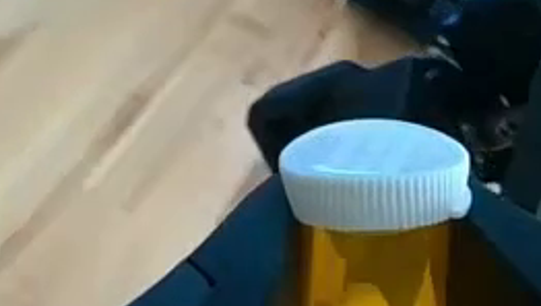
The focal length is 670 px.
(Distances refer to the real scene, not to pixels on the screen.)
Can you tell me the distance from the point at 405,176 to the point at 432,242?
0.41 inches

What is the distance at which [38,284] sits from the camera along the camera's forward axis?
39.7cm

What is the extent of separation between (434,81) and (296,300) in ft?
0.376

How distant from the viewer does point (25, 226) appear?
0.412 meters

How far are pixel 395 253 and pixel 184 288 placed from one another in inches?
1.20

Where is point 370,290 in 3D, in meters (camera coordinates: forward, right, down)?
(0.089, 0.013, 0.018)

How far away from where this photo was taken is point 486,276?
82mm

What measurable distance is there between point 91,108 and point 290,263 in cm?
41.5

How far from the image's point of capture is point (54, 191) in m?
0.431

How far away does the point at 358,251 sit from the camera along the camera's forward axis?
8.8 centimetres

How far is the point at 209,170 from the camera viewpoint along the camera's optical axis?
0.482 metres

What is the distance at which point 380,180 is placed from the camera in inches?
3.35

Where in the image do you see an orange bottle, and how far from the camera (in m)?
(364, 282), 0.089 m

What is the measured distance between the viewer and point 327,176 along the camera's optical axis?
3.43 inches

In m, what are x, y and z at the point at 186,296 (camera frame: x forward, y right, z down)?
(0.068, -0.008, 0.014)

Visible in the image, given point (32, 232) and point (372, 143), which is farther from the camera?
point (32, 232)

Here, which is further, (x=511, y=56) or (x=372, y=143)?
(x=511, y=56)

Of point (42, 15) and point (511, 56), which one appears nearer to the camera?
point (511, 56)
